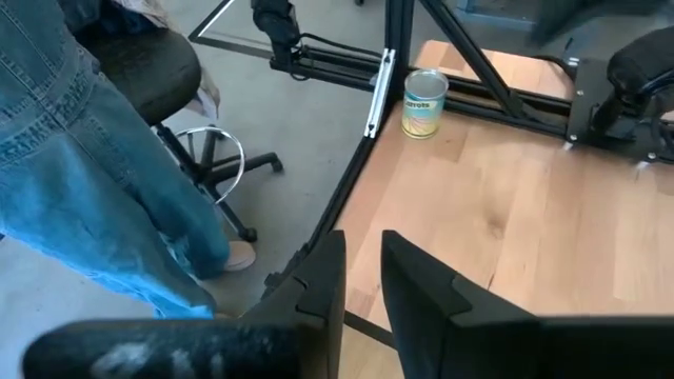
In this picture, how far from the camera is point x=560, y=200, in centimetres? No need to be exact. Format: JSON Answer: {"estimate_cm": 52}
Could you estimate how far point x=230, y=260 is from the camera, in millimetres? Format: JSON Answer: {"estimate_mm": 1392}
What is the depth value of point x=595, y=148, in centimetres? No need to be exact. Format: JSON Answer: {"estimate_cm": 55}
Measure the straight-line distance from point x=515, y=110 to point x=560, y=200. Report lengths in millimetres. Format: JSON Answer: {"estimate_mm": 169}
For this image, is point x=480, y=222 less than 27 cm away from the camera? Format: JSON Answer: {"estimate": false}
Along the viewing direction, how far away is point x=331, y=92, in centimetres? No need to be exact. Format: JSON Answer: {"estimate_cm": 187}
